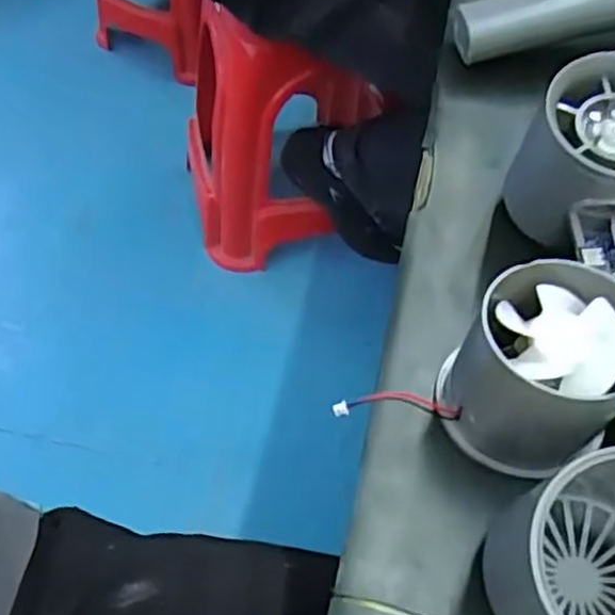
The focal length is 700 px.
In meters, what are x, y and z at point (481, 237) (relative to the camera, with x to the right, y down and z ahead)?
(0.071, -0.029, 0.305)

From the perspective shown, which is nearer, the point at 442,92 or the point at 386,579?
the point at 386,579

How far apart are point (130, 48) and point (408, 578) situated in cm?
146.8

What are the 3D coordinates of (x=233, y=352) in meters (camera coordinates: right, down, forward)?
(-0.138, 0.083, 1.272)

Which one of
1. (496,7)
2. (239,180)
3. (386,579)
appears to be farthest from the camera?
(239,180)

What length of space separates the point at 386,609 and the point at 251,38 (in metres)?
0.84

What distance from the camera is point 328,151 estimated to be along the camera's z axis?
105.1 centimetres

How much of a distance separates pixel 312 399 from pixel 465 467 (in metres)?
0.93

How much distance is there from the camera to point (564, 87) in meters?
0.28

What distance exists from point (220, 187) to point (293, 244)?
161 millimetres

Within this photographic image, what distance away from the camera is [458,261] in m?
0.30

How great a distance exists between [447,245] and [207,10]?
0.83 metres

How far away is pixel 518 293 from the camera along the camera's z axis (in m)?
0.24

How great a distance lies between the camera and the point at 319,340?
3.901 ft

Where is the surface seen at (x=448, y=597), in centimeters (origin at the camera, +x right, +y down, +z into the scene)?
(4.3, 9.1, 22.4)

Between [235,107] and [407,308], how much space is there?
85.4 centimetres

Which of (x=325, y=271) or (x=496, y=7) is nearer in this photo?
(x=496, y=7)

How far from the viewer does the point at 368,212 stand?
1.07m

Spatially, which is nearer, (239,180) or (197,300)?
(239,180)

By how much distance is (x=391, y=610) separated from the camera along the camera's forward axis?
0.722 ft

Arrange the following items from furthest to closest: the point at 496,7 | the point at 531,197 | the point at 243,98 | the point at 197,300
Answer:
the point at 197,300 > the point at 243,98 > the point at 496,7 > the point at 531,197

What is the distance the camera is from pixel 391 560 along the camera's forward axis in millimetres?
231

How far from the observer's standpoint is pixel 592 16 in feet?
1.21
